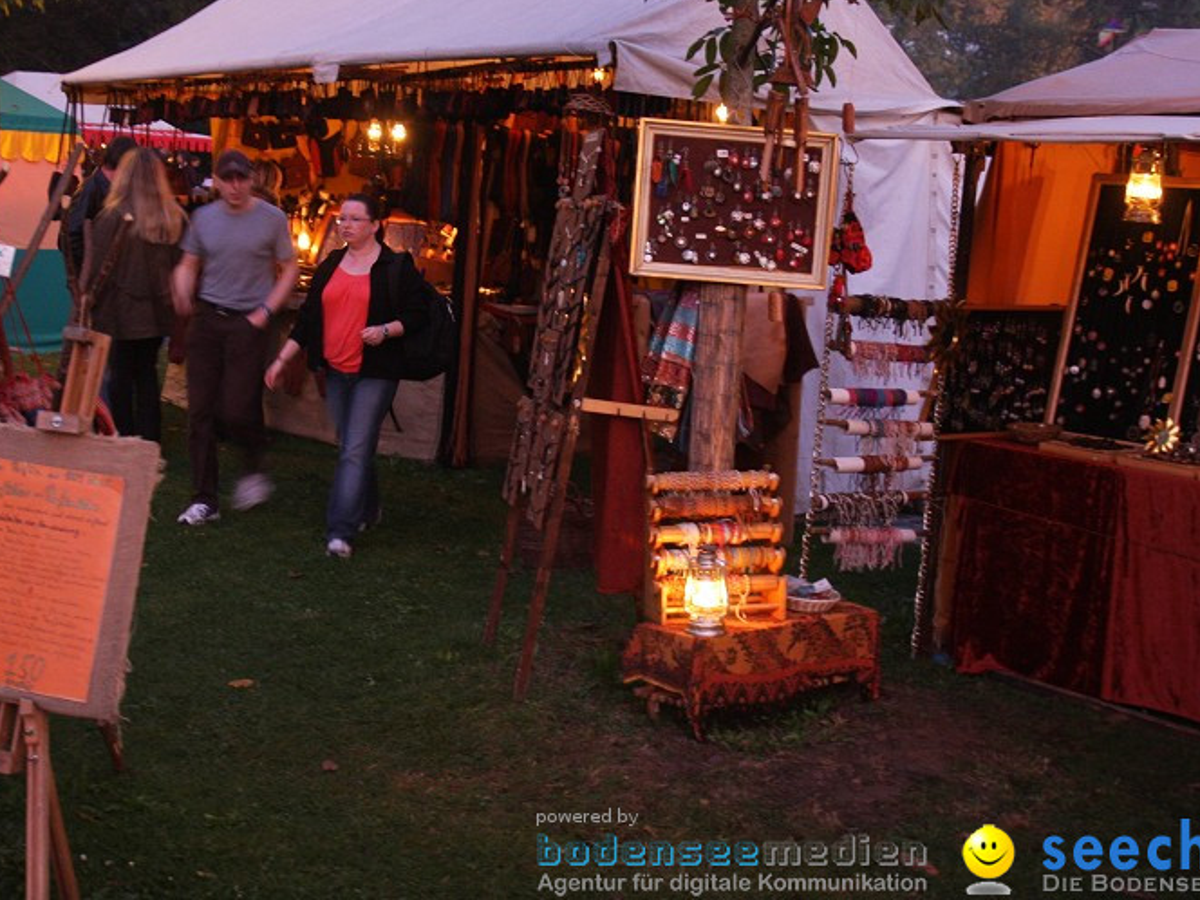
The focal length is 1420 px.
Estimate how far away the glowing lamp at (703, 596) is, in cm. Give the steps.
Edges: (706, 545), (705, 636)
Physical size ≈ 30.7 cm
Size in pixels = √((706 − 705)² + (636 − 545)²) = 91 px
Depth = focal length × physical size ÷ size in pixels = 1420 × 30.7 ÷ 91 = 479.1 cm
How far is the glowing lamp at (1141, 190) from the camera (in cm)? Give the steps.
Edges: (1146, 147), (1141, 224)
Physical size ≈ 30.0 cm
Size in pixels = √((1146 − 1141)² + (224 − 147)²) = 77 px
Depth = focal length × physical size ÷ size in pixels = 1420 × 30.0 ÷ 77 = 553.2 cm
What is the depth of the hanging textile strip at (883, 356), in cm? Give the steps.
Edges: (846, 356), (931, 360)
Physical size ≈ 36.4 cm
Size in pixels = √((931 − 846)² + (360 − 356)²) = 85 px
Depth = focal length × physical size ÷ size in pixels = 1420 × 36.4 ÷ 85 = 608.1 cm
